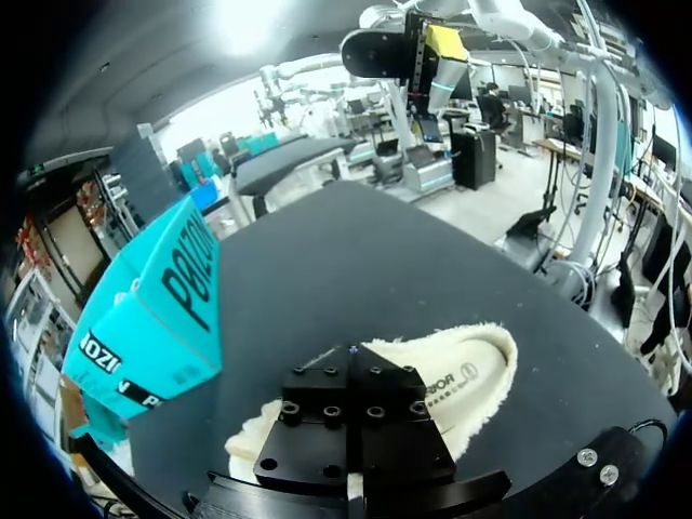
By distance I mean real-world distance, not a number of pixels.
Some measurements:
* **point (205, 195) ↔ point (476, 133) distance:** 84 inches
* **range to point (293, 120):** 148 inches
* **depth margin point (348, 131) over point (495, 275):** 119 inches
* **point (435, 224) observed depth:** 14 inches
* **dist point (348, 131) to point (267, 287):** 144 inches
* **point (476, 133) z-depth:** 61 inches
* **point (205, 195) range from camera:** 41 inches
